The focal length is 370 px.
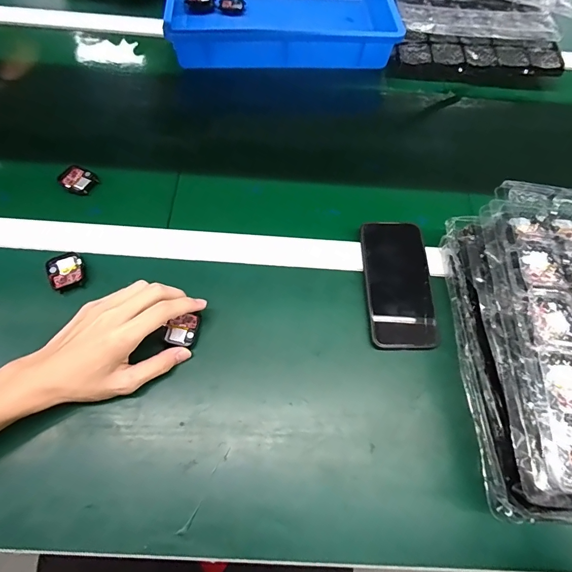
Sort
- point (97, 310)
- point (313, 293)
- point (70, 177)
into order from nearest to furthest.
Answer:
point (97, 310), point (313, 293), point (70, 177)

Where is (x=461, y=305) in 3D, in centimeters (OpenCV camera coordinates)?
(19.9, 2.2, 42.1)

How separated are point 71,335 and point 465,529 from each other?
0.42 meters

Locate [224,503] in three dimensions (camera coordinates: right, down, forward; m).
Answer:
(-0.058, 0.205, 0.350)

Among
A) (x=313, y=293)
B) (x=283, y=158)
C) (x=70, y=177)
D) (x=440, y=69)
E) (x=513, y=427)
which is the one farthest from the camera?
(x=283, y=158)

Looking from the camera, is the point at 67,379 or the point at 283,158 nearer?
the point at 67,379

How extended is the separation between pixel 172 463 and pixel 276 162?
113.7cm

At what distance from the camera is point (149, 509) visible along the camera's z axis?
34.5 centimetres

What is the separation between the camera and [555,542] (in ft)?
1.11

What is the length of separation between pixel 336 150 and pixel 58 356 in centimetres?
103.1

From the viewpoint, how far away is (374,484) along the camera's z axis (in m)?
0.36

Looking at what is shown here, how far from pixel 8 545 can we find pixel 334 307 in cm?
37.5

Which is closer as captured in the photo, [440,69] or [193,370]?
[193,370]

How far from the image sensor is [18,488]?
345 millimetres

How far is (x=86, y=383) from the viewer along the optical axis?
1.141 feet

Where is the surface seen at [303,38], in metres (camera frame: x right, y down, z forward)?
(0.028, -0.394, 0.592)

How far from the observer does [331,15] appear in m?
0.69

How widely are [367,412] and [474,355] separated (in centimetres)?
12.8

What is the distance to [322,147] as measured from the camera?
1164mm

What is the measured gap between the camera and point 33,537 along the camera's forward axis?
32.8cm

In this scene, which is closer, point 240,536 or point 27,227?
point 240,536

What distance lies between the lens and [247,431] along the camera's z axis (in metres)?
0.38

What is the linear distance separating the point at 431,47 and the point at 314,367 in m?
0.58
